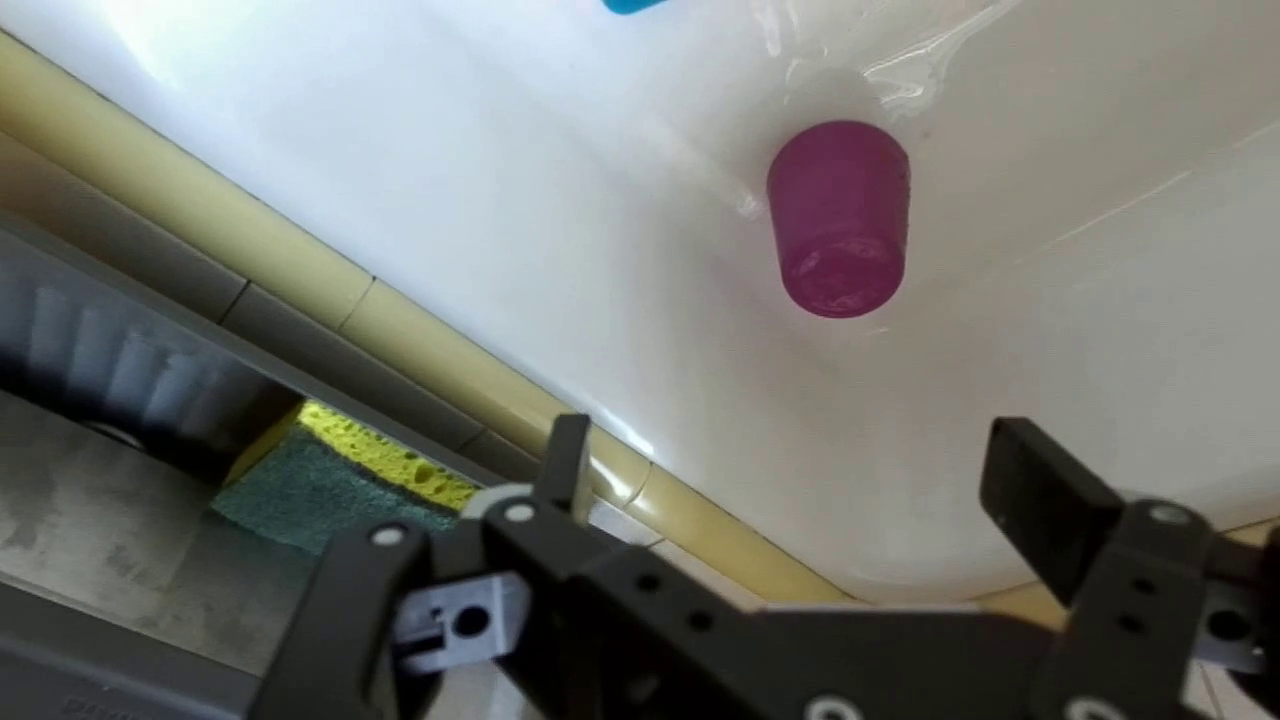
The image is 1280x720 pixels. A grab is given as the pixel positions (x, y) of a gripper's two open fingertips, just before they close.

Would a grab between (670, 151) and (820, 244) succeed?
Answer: No

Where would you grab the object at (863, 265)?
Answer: [[756, 239], [927, 215]]

